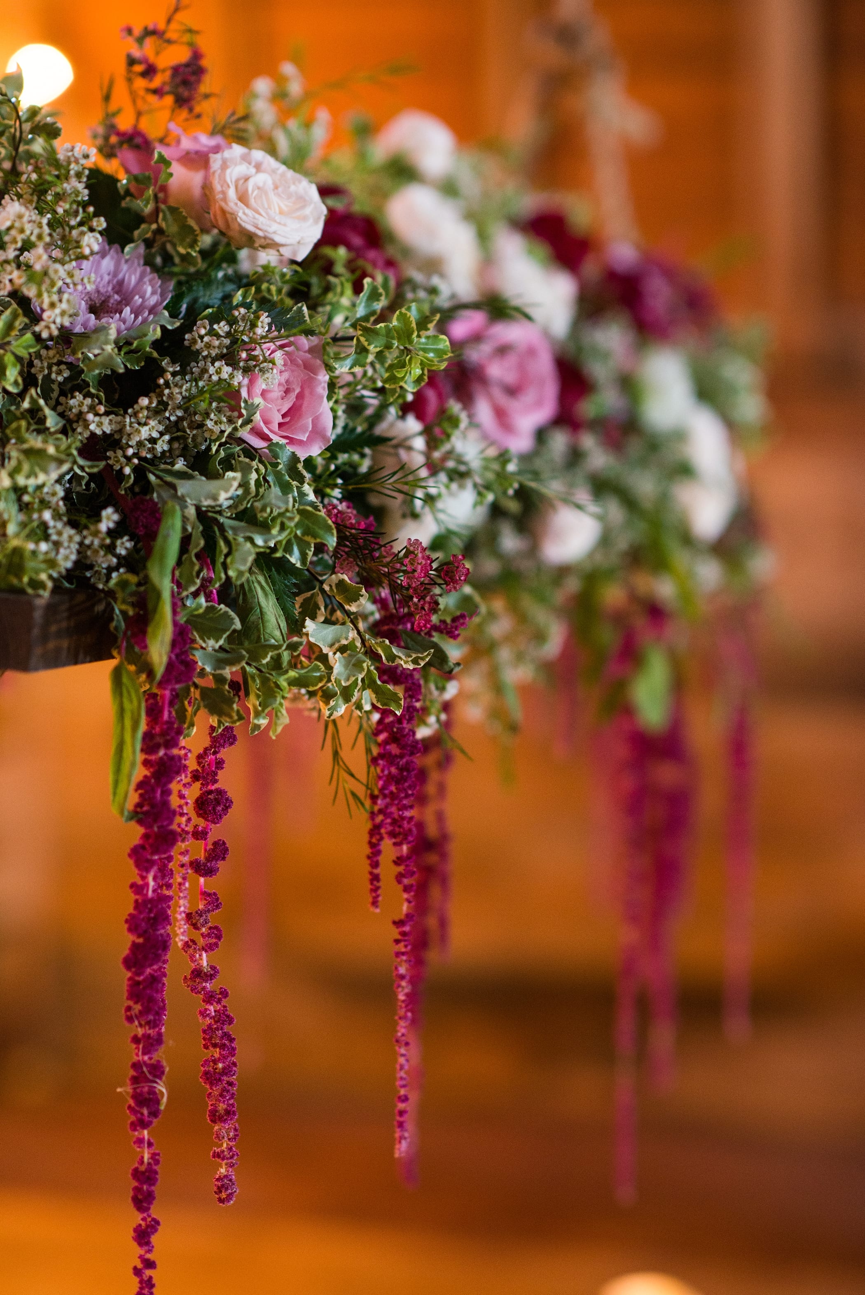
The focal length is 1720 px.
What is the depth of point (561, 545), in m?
1.016
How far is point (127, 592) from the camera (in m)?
0.678
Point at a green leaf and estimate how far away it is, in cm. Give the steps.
Pixel: (162, 585)
Edge pixels: (154, 681), (170, 499)
Span in pixels = √((170 - 154)² + (681 - 499)²) = 183 px
Real span ≈ 7.0 cm
Distance = focal length · real span / span in pixels = 1720 · 7.0 / 183 = 65.8 cm
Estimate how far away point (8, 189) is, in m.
0.702
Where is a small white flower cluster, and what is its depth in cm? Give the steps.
Pixel: (179, 397)
Edge pixels: (80, 441), (270, 329)
Span in pixels = √((270 - 80)² + (441 - 329)²) = 221 px
Real span ≈ 8.9 cm
Distance = focal length · real span / span in pixels = 1720 · 8.9 / 221 = 69.3 cm
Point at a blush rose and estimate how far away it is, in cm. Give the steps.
Pixel: (506, 378)
Edge pixels: (482, 311), (532, 448)
Span in pixels = √((532 - 482)² + (448 - 311)²) = 146 px
Real span ≈ 7.9 cm
Distance = focal length · real span / span in pixels = 1720 · 7.9 / 146 = 93.1 cm
